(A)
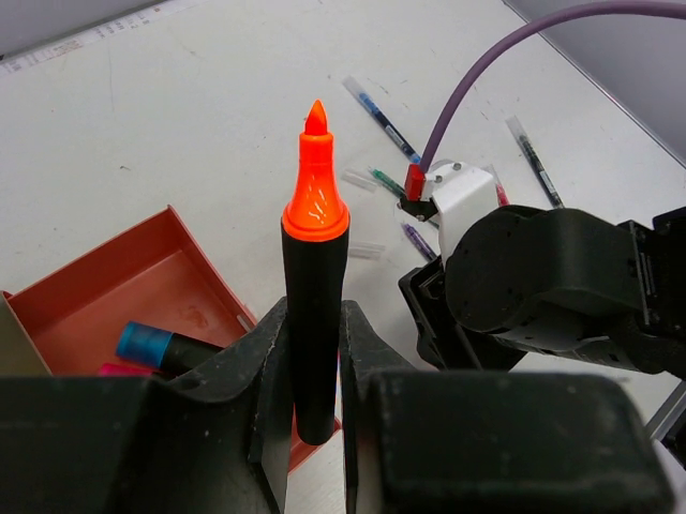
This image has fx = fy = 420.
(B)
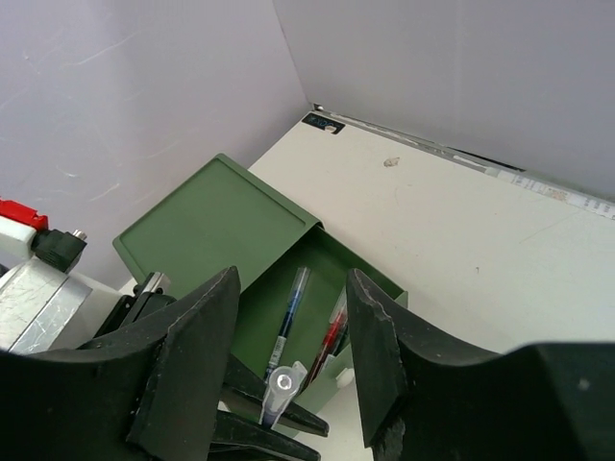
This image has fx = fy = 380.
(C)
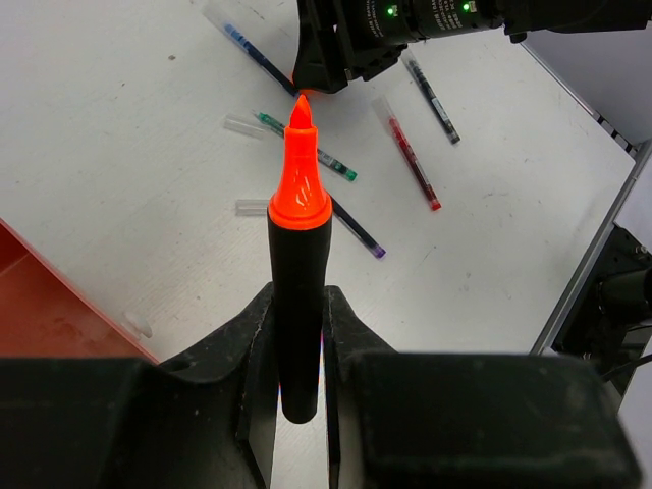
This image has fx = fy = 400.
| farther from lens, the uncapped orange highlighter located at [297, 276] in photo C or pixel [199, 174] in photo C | pixel [199, 174] in photo C |
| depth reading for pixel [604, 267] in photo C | 48 cm |
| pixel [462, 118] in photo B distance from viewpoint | 64 cm |
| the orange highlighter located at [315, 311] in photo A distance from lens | 11 cm |
